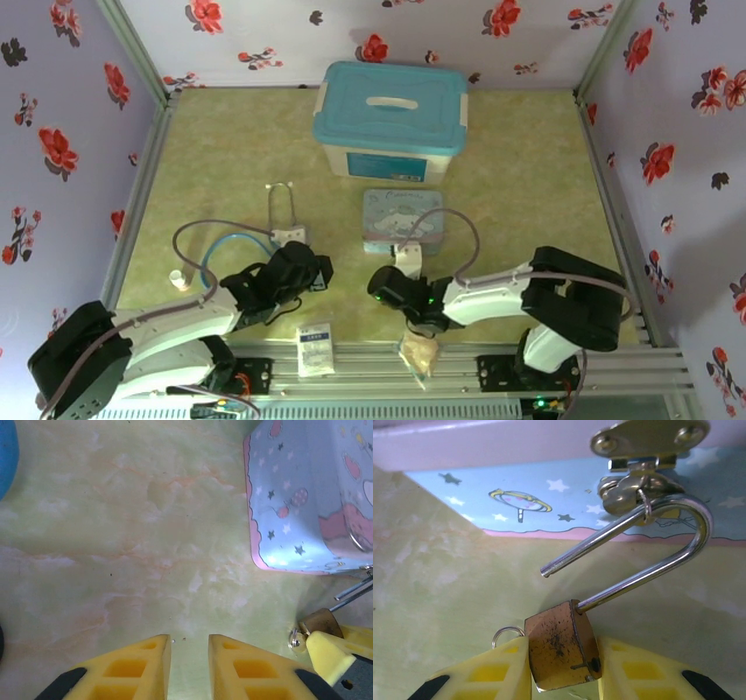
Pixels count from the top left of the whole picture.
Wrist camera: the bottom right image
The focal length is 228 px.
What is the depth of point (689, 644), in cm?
8.9
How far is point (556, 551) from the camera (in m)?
0.12
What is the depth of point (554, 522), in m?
0.10
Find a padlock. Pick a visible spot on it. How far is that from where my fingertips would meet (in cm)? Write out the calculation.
Where the fingertips would meet: pixel (565, 649), depth: about 9.3 cm
Padlock: pixel (559, 645), depth: about 8.3 cm
Ahead = object depth - fingertip depth = 8.3 - 9.3 = -1.0 cm
Right of the fingertips: about -0.2 cm
Down from the fingertips: about -0.6 cm
Straight-line distance = sqrt(ahead^2 + right^2 + down^2) = sqrt((-1.0)^2 + (-0.2)^2 + (-0.6)^2) = 1.2 cm
